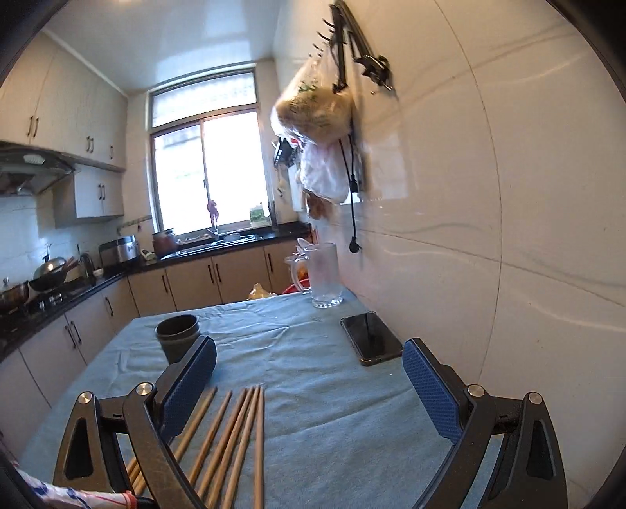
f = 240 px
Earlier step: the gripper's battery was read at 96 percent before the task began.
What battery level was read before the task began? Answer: The gripper's battery was read at 96 percent.
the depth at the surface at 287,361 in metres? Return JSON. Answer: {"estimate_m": 0.391}
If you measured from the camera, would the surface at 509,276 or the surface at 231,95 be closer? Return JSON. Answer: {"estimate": "surface at 509,276"}
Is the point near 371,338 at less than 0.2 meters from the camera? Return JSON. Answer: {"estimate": false}
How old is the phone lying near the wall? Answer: The photo doesn't show how old the phone is, so I can't tell.
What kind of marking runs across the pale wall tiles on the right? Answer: The tiles have faint marble-like veins running across them.
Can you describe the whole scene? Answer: This is a kitchen with pale cabinets, dark countertops, and a bright window above the sink. In front is a table covered with a blue cloth, holding wooden sticks, a dark cup, a clear pitcher and a phone. Plastic bags hang from a rack on the tiled wall, and two gripper jaws are visible at the bottom.
